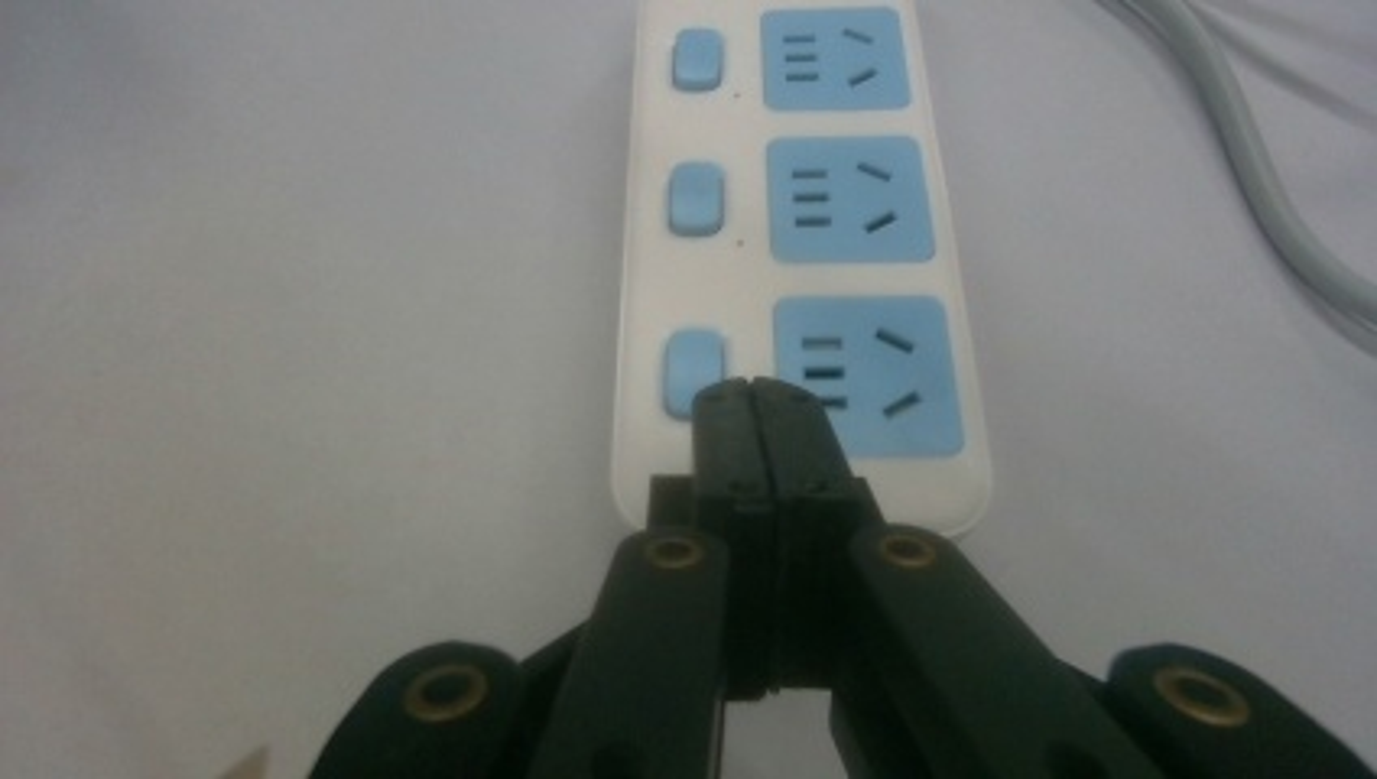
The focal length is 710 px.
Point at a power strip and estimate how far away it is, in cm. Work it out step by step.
Position in the image: (790, 277)
Edge pixels: (625, 267), (956, 267)
Apparent span = 956 − 625 = 331 px
Physical span ≈ 6.9 cm
Distance from the camera = focal length × physical span ÷ apparent span = 710 × 6.9 ÷ 331 = 14.8 cm
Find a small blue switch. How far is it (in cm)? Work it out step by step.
Position in the image: (696, 348)
Edge pixels: (664, 373), (722, 373)
Apparent span = 722 − 664 = 58 px
Physical span ≈ 1.1 cm
Distance from the camera = focal length × physical span ÷ apparent span = 710 × 1.1 ÷ 58 = 13.5 cm
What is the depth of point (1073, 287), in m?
0.178
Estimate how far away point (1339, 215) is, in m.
0.184
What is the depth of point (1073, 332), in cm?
17.3
